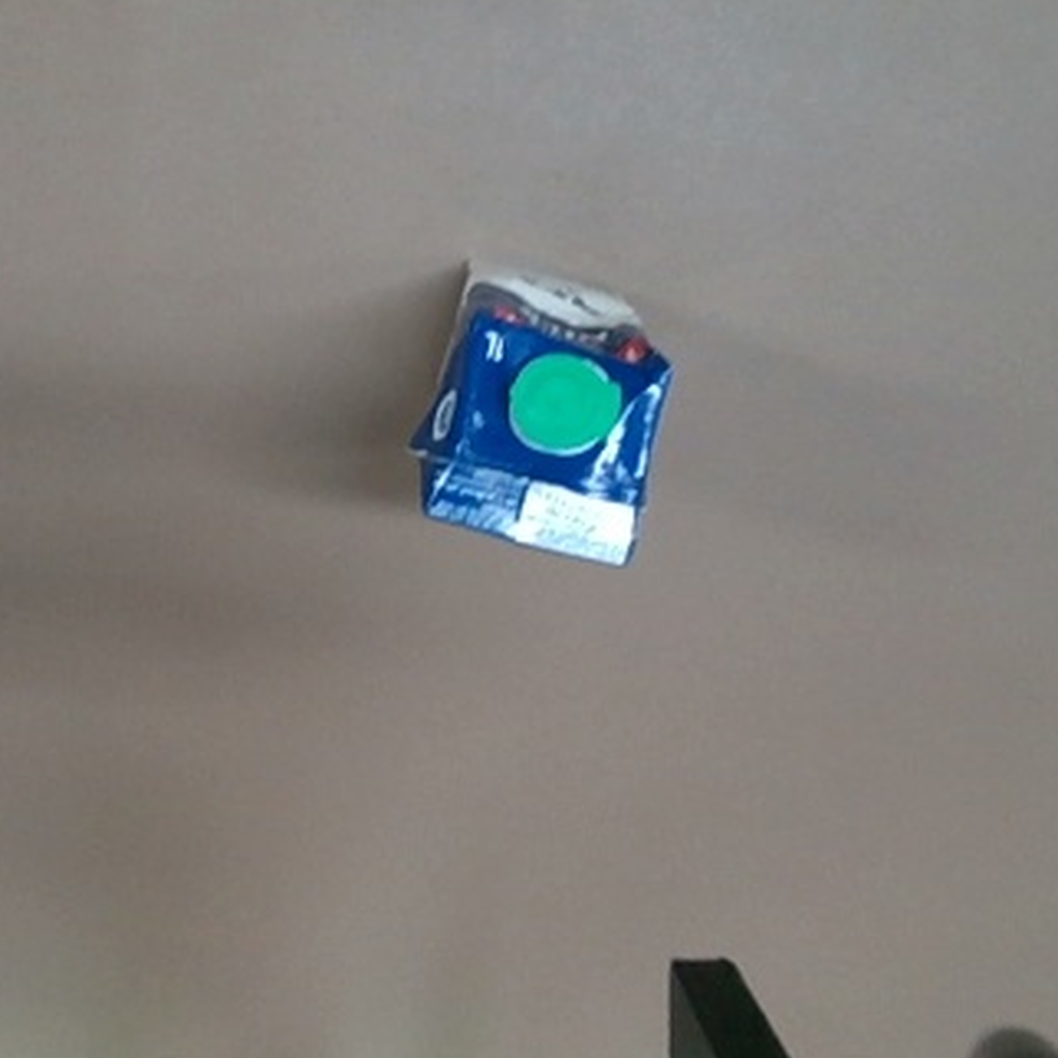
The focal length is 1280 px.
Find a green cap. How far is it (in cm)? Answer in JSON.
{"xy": [563, 399], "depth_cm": 41.7}
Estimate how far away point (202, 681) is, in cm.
66.0
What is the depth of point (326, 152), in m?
0.592
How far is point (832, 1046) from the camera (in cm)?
70.4
